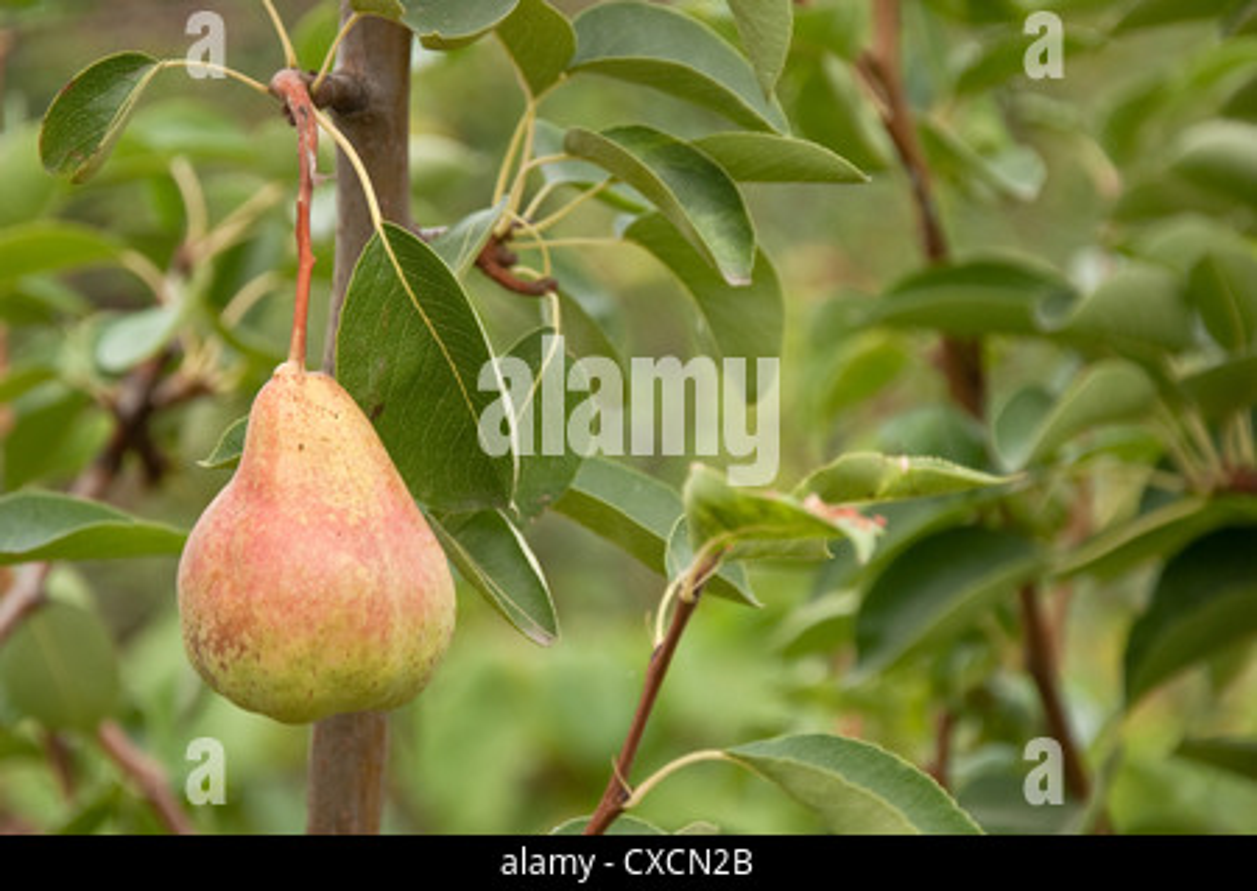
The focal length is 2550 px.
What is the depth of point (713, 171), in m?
0.686
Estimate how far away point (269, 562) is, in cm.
57.9
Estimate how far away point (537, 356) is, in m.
0.682
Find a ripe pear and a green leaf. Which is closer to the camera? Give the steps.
Ripe pear: at (314, 565), depth ≈ 57.9 cm
Green leaf: at (423, 372), depth ≈ 64.0 cm
Comparison: 57.9 < 64.0
Closer: ripe pear
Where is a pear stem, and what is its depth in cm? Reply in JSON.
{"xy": [303, 196], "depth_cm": 59.4}
